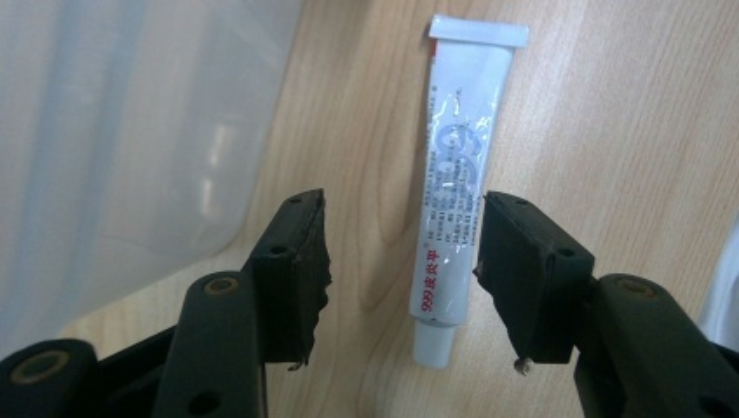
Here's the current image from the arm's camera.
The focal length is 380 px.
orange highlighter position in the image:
Not in the image.
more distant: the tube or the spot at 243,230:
The spot at 243,230.
